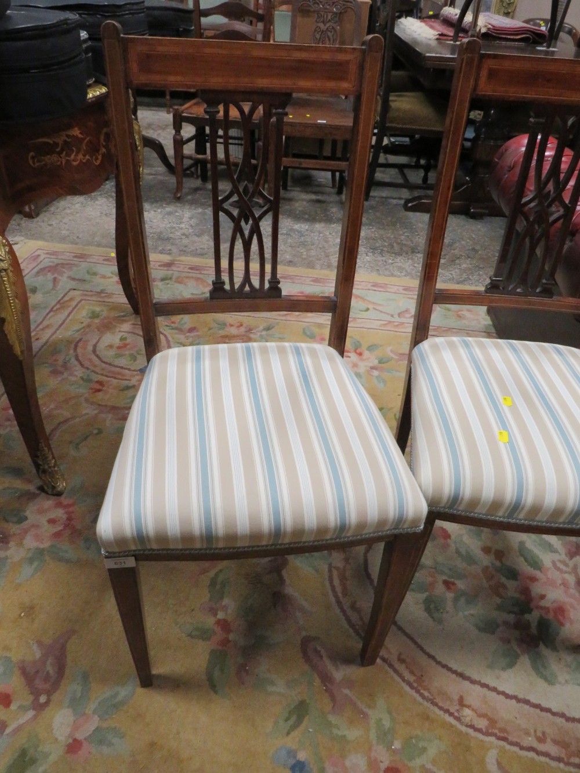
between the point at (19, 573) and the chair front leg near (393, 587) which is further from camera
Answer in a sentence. Of the pair the point at (19, 573) and the chair front leg near (393, 587), the one farther out is the point at (19, 573).
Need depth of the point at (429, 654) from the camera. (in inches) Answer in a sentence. The estimated depth of the point at (429, 654) from the camera is 55.4 inches.
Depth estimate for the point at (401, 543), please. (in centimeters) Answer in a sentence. In this image, the depth of the point at (401, 543) is roughly 117.4 centimeters.
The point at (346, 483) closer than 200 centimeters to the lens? yes
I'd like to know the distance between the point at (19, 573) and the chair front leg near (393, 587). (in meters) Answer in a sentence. Measured point to point, the point at (19, 573) and the chair front leg near (393, 587) are 0.760 meters apart.
